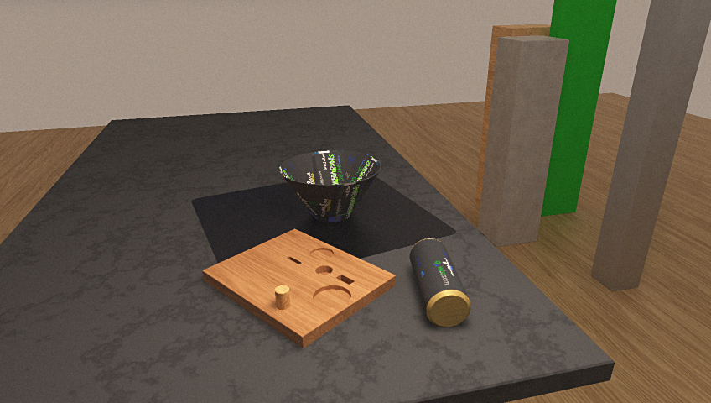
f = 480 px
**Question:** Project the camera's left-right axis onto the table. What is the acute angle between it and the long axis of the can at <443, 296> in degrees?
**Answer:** ~87°.

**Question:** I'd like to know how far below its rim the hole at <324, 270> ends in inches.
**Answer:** ~0.4 inches.

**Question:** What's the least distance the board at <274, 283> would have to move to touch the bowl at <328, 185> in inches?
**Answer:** ~2.1 inches.

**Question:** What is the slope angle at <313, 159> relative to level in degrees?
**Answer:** ~60°.

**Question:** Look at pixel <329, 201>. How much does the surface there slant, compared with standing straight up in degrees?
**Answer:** ~31°.

